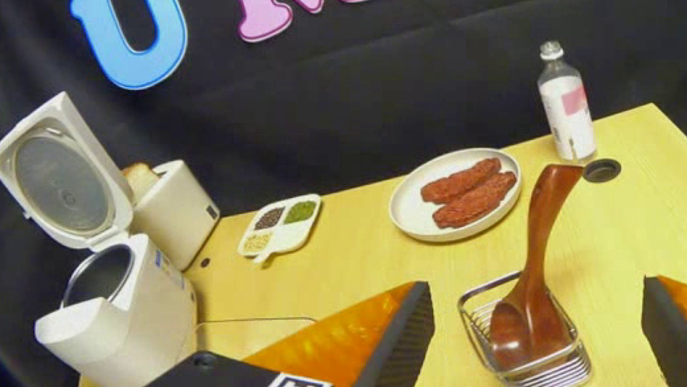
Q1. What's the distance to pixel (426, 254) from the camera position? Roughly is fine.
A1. 55 cm

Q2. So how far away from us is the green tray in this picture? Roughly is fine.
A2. I can't find the green tray in this picture.

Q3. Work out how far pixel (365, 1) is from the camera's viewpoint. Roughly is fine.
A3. 68 cm

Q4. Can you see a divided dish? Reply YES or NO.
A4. YES

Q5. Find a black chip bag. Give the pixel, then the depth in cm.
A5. No black chip bag in view, so I can't say.

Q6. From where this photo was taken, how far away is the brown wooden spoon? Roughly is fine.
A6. 28 cm

